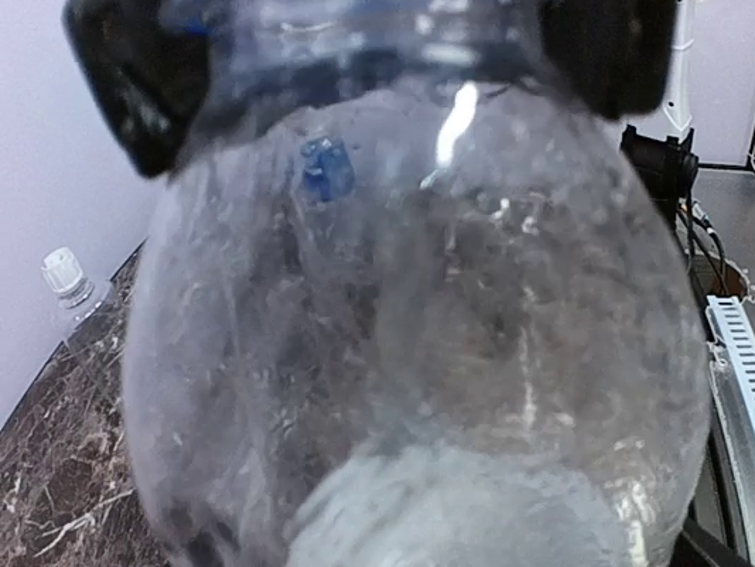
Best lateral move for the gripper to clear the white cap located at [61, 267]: right.
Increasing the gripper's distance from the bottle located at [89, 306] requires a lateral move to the right.
